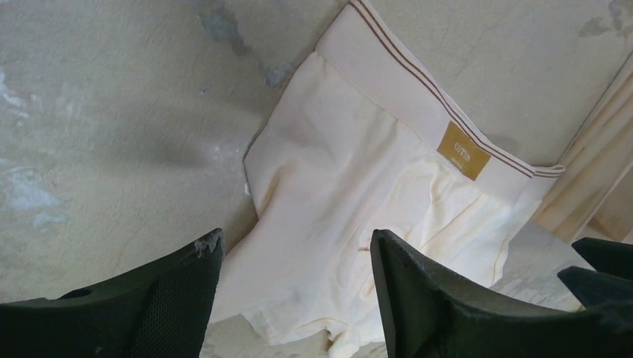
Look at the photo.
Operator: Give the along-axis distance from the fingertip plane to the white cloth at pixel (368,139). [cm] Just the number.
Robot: 8.1
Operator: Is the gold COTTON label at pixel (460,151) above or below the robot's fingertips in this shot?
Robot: above
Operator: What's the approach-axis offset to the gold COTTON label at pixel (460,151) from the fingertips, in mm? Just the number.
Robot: 105
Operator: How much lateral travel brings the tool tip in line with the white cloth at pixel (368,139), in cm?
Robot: 3.9 right
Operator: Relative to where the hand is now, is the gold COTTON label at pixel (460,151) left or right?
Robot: right
